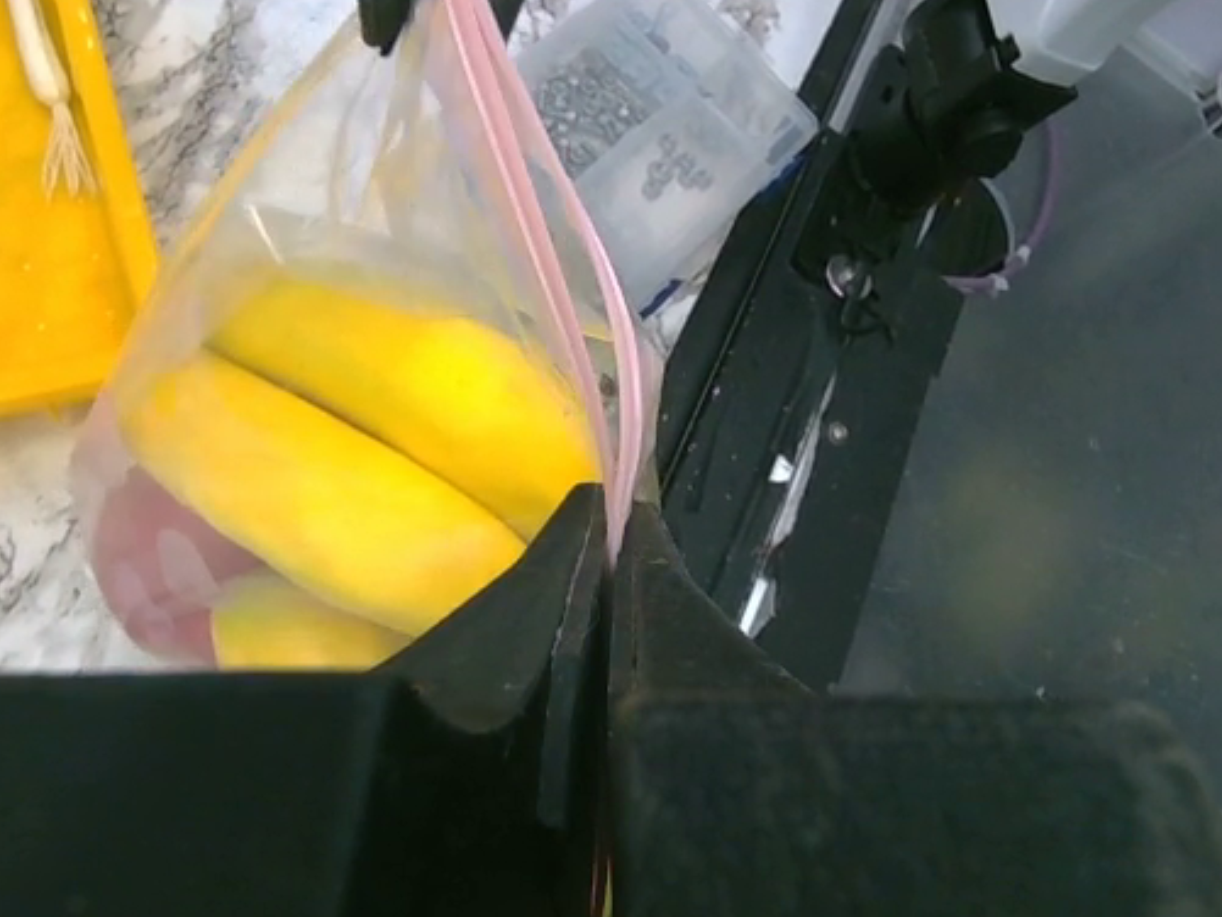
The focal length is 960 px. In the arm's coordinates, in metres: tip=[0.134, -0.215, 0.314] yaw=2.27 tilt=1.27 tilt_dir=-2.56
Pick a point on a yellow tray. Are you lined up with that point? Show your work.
Yellow tray: at (1, 289)
Going straight down, the gripper lands at: (376, 685)
Offset right in the image: about -0.170 m
Offset up in the image: about 0.152 m
Image right, in the arm's axes = (cos(yaw), sin(yaw)) = (cos(2.27), sin(2.27)) = (-0.644, 0.765)
Image up, in the arm's axes = (-sin(yaw), cos(yaw)) = (-0.765, -0.644)
Move = offset right * image right + offset up * image up = -0.170 * (-0.644, 0.765) + 0.152 * (-0.765, -0.644) = (-0.007, -0.228) m
New position = tip + move = (0.134, -0.215) + (-0.007, -0.228) = (0.127, -0.443) m
Distance to move = sqrt((-0.007)^2 + (-0.228)^2) = 0.228 m
Lined up (within 0.02 m)? 0.228 >= 0.02, so no
